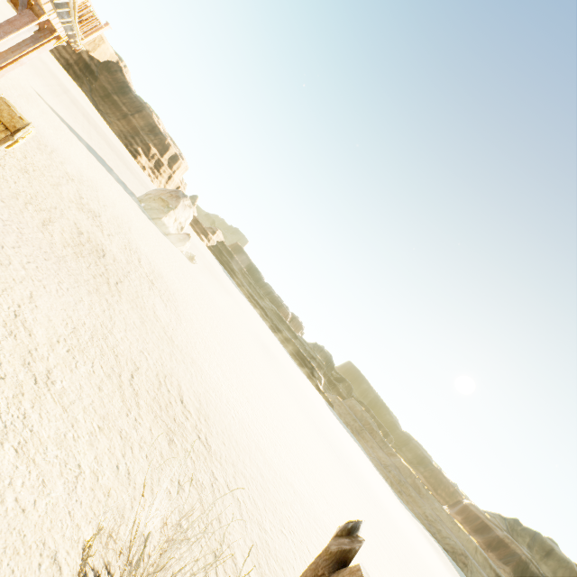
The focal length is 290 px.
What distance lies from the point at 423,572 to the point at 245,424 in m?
25.0

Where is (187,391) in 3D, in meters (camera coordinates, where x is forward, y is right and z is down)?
(7.33, -2.58, 2.62)

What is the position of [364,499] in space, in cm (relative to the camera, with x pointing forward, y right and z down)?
(2225, 588, 1624)

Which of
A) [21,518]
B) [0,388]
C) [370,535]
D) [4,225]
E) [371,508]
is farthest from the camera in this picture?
[371,508]

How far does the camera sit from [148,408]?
533 centimetres

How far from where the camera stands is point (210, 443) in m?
6.54

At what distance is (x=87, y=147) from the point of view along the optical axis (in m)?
21.8

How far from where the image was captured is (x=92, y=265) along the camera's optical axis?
7.56 meters

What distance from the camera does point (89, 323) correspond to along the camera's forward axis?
558 cm

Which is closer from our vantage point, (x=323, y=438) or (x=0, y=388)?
(x=0, y=388)

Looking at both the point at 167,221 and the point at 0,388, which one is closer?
the point at 0,388

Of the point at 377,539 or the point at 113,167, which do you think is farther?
the point at 113,167

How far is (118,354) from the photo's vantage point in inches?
225

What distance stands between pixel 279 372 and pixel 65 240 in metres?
27.6

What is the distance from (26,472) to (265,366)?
22.6 m

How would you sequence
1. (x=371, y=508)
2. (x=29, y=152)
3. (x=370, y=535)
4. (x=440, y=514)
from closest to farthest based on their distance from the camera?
1. (x=29, y=152)
2. (x=370, y=535)
3. (x=371, y=508)
4. (x=440, y=514)

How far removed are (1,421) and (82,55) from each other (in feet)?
356

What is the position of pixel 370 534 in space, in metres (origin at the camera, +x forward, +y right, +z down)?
(15.21, 4.35, 12.95)

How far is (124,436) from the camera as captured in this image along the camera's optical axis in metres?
4.31

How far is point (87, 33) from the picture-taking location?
28.8ft

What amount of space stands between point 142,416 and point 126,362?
127 centimetres

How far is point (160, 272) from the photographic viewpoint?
14.1 meters

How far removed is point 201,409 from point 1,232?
547cm
